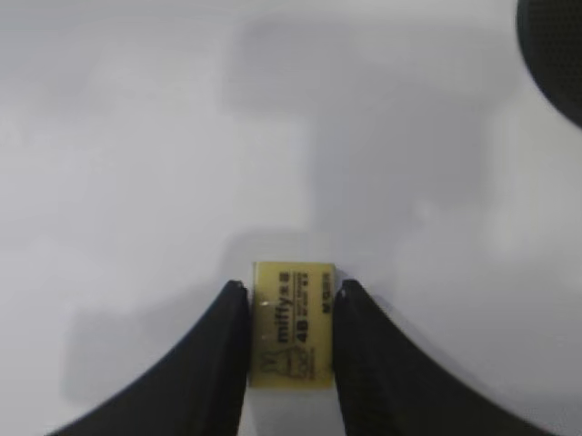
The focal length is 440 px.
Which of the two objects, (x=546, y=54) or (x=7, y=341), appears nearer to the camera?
(x=7, y=341)

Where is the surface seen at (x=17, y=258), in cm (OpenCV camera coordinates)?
(-7.5, 1.6, 12.3)

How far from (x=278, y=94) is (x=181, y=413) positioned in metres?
0.096

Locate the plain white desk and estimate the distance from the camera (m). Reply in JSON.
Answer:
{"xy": [135, 135], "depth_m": 0.130}

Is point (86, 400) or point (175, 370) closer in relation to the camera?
point (175, 370)

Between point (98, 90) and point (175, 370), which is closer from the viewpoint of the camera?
point (175, 370)

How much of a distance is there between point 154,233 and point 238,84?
0.051m

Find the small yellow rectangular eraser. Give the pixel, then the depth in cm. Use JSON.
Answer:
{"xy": [292, 322], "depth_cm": 10.8}

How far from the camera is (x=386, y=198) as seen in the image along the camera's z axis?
132 mm

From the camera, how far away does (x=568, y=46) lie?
5.15 inches

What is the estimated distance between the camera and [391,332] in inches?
3.52

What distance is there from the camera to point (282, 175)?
13.1 cm

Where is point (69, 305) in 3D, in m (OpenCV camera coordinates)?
(-0.060, 0.028, 0.121)

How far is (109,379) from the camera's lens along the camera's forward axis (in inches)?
4.68

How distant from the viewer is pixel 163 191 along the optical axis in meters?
0.128

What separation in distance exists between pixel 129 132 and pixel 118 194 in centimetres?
1.9

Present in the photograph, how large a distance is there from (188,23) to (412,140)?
7.7 cm

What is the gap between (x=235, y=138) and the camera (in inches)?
5.21

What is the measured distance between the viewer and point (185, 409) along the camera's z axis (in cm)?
6.5
